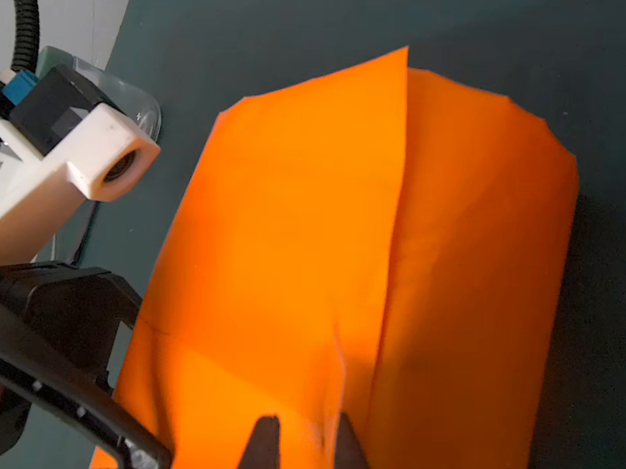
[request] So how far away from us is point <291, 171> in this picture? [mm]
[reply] 140 mm
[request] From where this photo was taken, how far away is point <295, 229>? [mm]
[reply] 133 mm
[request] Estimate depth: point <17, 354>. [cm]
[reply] 14.4 cm
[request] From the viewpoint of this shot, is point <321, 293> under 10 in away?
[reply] yes
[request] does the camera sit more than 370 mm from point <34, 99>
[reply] no
